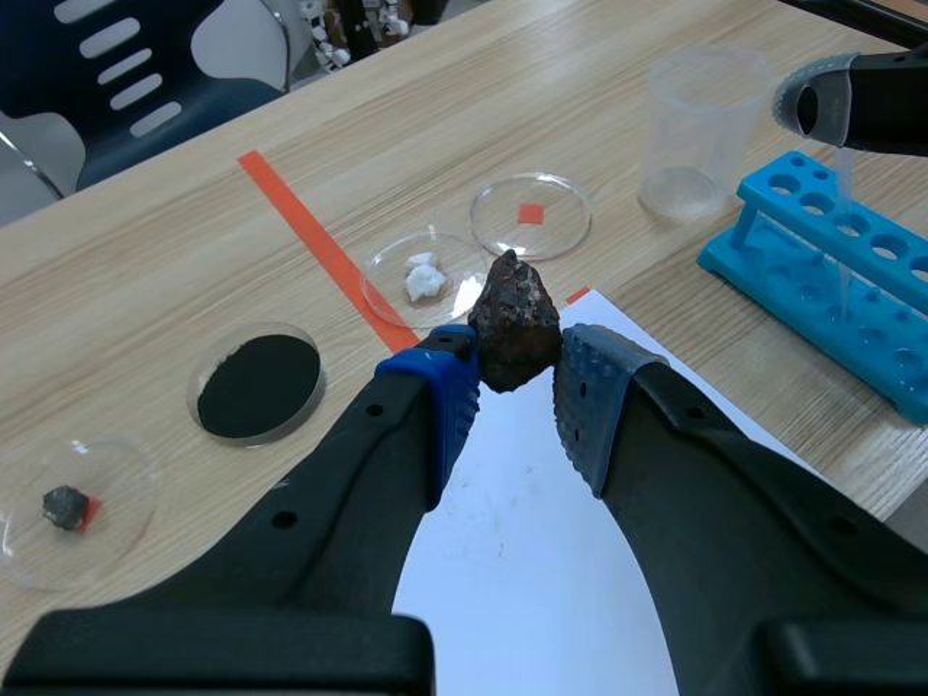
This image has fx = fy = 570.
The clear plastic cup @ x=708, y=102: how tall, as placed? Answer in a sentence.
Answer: The clear plastic cup @ x=708, y=102 stands 9.2 centimeters high.
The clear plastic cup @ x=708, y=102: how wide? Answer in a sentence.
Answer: The clear plastic cup @ x=708, y=102 is roughly 6.4 centimeters across.
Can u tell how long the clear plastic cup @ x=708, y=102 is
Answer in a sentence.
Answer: In real life, the clear plastic cup @ x=708, y=102 is about 11.2 centimeters long.
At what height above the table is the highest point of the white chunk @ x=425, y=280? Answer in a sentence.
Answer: The top of the white chunk @ x=425, y=280 is 1.6 centimeters above the table.
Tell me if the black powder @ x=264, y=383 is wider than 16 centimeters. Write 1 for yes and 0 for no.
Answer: 0
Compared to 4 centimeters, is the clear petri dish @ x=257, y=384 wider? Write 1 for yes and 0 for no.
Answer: 1
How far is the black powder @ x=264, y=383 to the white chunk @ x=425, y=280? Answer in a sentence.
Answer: The black powder @ x=264, y=383 and the white chunk @ x=425, y=280 sit about 12.5 centimeters from each other.
